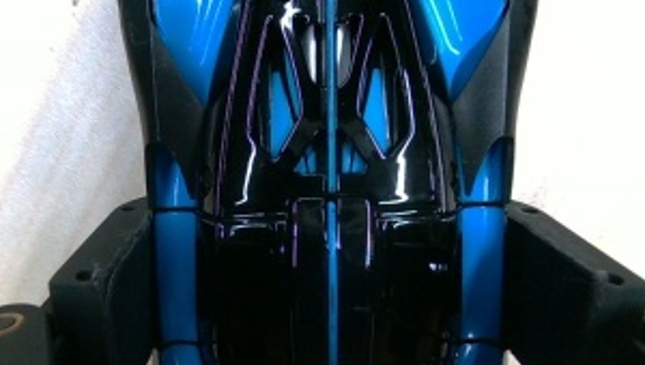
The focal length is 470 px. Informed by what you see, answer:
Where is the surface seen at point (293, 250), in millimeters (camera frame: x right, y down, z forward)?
(-4, 10, 69)

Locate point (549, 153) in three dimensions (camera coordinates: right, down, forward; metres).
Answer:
(0.049, -0.006, 0.106)

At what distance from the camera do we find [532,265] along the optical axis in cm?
7.4

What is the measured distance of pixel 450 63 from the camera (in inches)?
2.82

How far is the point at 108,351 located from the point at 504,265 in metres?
0.061

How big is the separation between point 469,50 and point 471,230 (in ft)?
0.090

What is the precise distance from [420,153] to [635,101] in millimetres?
62

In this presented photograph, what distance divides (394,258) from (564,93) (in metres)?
0.060

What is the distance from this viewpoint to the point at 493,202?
0.246 ft

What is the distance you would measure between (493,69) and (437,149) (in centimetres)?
1.4

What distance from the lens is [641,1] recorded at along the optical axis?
0.335 ft

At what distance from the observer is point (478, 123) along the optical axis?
0.239 feet

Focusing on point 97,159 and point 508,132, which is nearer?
point 508,132

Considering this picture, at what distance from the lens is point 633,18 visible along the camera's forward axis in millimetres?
102

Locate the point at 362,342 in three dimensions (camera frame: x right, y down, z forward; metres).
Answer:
(0.006, 0.024, 0.071)

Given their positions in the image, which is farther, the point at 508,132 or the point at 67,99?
the point at 67,99

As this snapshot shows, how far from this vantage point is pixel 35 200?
0.343ft

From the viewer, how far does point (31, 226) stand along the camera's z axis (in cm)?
10.5

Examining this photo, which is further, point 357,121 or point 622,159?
point 622,159

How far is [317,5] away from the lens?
7.0cm

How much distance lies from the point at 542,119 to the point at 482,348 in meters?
0.054
